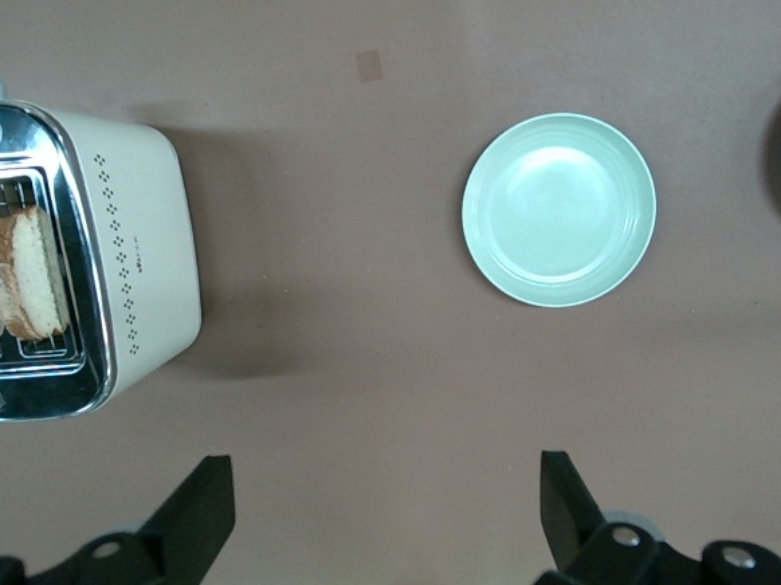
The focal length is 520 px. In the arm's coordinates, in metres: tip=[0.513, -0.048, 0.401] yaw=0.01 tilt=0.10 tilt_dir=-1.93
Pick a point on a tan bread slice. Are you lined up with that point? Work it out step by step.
Tan bread slice: pixel (26, 282)
Going straight down, the gripper lands at: (427, 258)
Gap right in the image ≈ -0.289 m
Gap up in the image ≈ 0.019 m, after correcting for the viewing angle (in raw pixels, the point is below the landing spot)
Image right, in the arm's axes = (cos(yaw), sin(yaw)) = (cos(0.01), sin(0.01)) = (1.000, 0.010)
Image up, in the arm's axes = (-sin(yaw), cos(yaw)) = (-0.010, 1.000)
Move = gap right * image right + gap up * image up = -0.289 * (1.000, 0.010) + 0.019 * (-0.010, 1.000) = (-0.289, 0.016) m
Target = tip + move = (0.513, -0.048) + (-0.289, 0.016) = (0.224, -0.032) m
Length of the move = sqrt((-0.289)^2 + 0.016^2) = 0.289 m
Lined up (within 0.02 m)? 0.289 >= 0.02, so no
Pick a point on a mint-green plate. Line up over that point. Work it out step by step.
Mint-green plate: pixel (560, 199)
Going straight down, the gripper lands at: (427, 258)
Gap right in the image ≈ 0.142 m
Gap up in the image ≈ 0.063 m
Image right, in the arm's axes = (cos(yaw), sin(yaw)) = (cos(0.01), sin(0.01)) = (1.000, 0.010)
Image up, in the arm's axes = (-sin(yaw), cos(yaw)) = (-0.010, 1.000)
Move = gap right * image right + gap up * image up = 0.142 * (1.000, 0.010) + 0.063 * (-0.010, 1.000) = (0.141, 0.064) m
Target = tip + move = (0.513, -0.048) + (0.141, 0.064) = (0.654, 0.016) m
Length of the move = sqrt(0.141^2 + 0.064^2) = 0.155 m
Lined up to begin with (within 0.02 m)? 0.155 >= 0.02, so no
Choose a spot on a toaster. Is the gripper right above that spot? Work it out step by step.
Toaster: pixel (103, 176)
Going straight down, the gripper lands at: (427, 258)
Gap right in the image ≈ -0.252 m
Gap up in the image ≈ 0.095 m
Image right, in the arm's axes = (cos(yaw), sin(yaw)) = (cos(0.01), sin(0.01)) = (1.000, 0.010)
Image up, in the arm's axes = (-sin(yaw), cos(yaw)) = (-0.010, 1.000)
Move = gap right * image right + gap up * image up = -0.252 * (1.000, 0.010) + 0.095 * (-0.010, 1.000) = (-0.253, 0.092) m
Target = tip + move = (0.513, -0.048) + (-0.253, 0.092) = (0.260, 0.044) m
Length of the move = sqrt((-0.253)^2 + 0.092^2) = 0.269 m
Lined up (within 0.02 m)? 0.269 >= 0.02, so no
